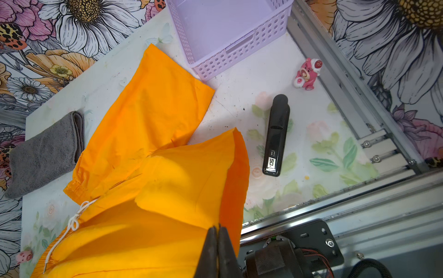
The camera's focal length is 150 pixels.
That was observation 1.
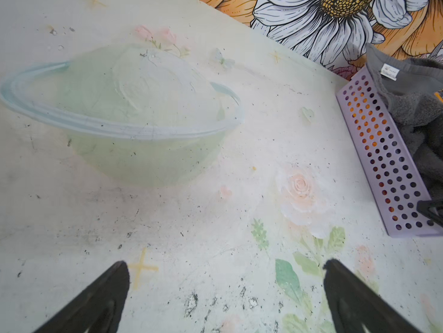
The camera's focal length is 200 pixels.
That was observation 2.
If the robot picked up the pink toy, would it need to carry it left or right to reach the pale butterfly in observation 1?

Left.

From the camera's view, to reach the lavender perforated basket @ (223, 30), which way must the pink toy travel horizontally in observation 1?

Left.

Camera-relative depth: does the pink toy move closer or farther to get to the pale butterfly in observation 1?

Farther.

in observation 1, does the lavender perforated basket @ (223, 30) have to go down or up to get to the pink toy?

Down.

